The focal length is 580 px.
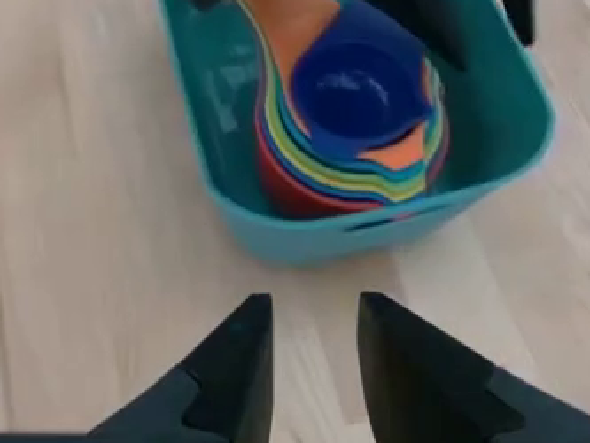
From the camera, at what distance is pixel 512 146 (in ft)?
0.793

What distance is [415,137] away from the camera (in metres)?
0.230

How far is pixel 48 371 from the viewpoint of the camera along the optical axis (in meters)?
0.244

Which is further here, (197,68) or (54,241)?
(197,68)

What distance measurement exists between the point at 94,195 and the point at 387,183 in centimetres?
14.7

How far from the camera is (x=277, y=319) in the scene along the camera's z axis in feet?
0.867

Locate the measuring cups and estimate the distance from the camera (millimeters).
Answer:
(353, 91), 238 millimeters

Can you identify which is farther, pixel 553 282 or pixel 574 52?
pixel 574 52

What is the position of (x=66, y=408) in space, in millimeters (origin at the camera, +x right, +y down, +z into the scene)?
(-98, 80, 239)

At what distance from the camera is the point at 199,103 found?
30.0 centimetres

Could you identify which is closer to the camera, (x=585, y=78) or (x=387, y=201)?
(x=387, y=201)

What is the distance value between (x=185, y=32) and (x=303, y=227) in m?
0.169

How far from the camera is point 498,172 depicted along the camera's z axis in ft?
0.806

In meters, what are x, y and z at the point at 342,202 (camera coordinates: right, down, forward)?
(0.019, -0.007, 0.230)

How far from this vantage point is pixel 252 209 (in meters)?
0.284

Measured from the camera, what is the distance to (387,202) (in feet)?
0.749

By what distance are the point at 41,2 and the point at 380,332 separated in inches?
12.79

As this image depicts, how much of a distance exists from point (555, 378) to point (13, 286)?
25.2 centimetres
